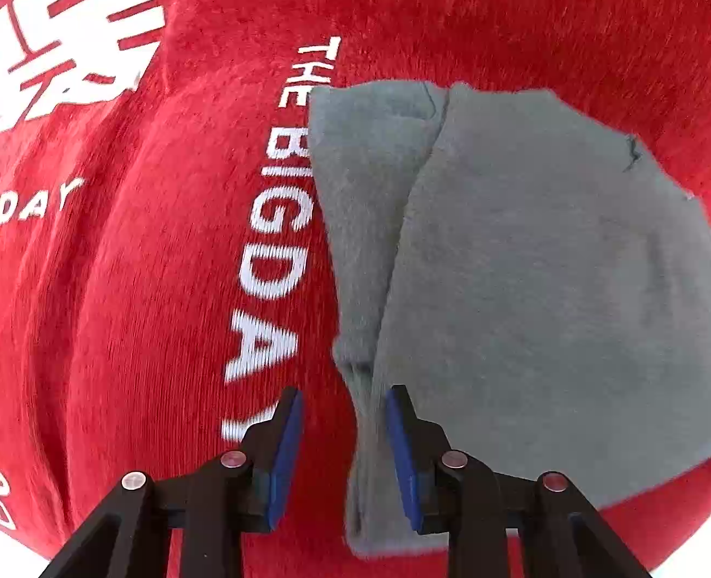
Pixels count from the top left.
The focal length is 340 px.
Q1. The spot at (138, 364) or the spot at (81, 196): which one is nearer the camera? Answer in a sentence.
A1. Measured from the camera, the closer of the spot at (138, 364) and the spot at (81, 196) is the spot at (138, 364).

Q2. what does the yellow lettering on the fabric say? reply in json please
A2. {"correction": "the lettering is white, not yellow", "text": "the big day"}

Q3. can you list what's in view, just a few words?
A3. folded cloth, printed fabric, gripper fingers

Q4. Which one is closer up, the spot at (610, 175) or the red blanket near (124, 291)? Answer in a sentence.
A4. Of the spot at (610, 175) and the red blanket near (124, 291), the shallower in depth is the red blanket near (124, 291).

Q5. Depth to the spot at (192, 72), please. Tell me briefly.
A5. The depth at the spot at (192, 72) is 8.7 inches.

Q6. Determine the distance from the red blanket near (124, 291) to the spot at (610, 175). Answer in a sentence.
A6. The distance from the red blanket near (124, 291) to the spot at (610, 175) is 13.3 inches.

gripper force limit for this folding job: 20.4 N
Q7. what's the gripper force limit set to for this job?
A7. the gripper force limit is 20.4 N.

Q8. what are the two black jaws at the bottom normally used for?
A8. gripping and picking things up

